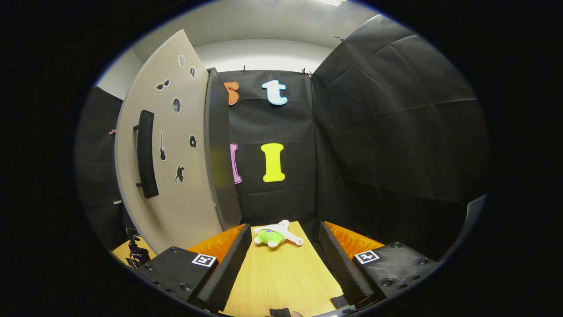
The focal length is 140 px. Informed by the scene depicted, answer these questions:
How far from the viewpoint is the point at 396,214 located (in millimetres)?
409

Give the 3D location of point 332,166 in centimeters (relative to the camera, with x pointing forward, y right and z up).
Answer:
(85.7, 31.8, -3.4)

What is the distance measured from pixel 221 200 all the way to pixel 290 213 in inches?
27.75

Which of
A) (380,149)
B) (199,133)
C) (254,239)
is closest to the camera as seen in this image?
(199,133)

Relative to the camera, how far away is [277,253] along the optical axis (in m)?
0.548

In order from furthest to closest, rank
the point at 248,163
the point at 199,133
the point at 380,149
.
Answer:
the point at 248,163 > the point at 380,149 > the point at 199,133

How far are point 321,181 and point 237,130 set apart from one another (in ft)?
2.374

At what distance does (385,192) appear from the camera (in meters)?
0.481

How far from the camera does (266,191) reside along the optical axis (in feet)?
3.270

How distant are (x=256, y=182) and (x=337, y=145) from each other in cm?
61.0

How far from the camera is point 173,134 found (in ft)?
0.781

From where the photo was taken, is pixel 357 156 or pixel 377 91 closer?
pixel 377 91

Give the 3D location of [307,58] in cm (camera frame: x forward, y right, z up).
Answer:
(106.6, 25.6, 120.1)

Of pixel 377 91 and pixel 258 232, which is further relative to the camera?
pixel 258 232

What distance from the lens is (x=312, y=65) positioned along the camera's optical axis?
106.5 cm

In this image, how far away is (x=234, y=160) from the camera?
909 millimetres

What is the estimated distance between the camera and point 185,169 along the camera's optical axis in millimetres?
288

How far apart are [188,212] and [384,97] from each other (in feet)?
2.626

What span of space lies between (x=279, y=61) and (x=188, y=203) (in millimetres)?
1387

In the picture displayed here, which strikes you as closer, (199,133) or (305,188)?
(199,133)

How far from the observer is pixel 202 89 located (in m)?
0.381

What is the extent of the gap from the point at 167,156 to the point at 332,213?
3.145ft

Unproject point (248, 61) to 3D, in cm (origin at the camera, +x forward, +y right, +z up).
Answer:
(91.9, -30.0, 100.5)
